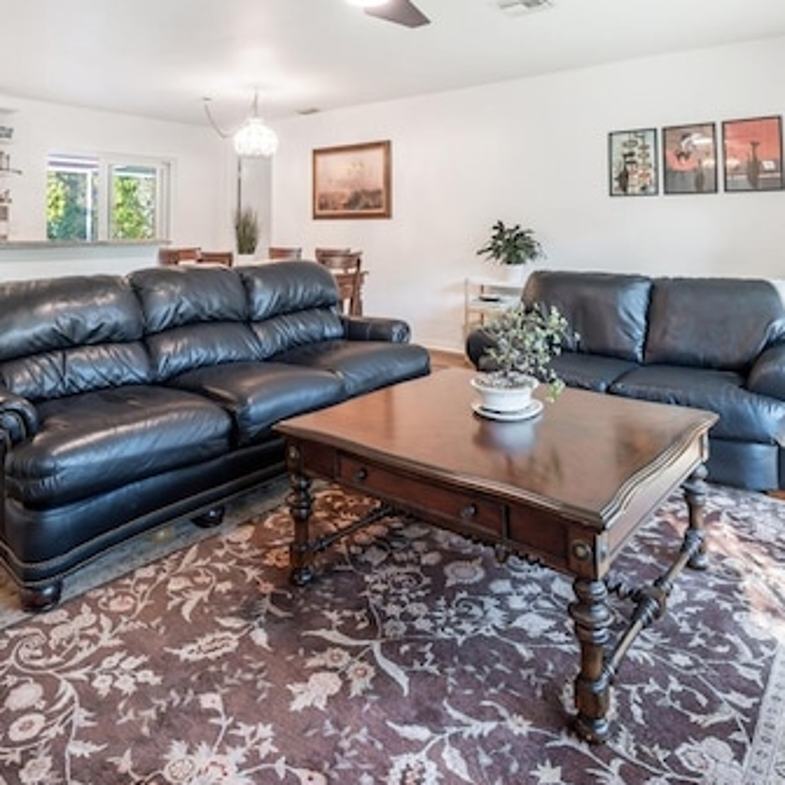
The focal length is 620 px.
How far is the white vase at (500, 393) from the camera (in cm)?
209.8
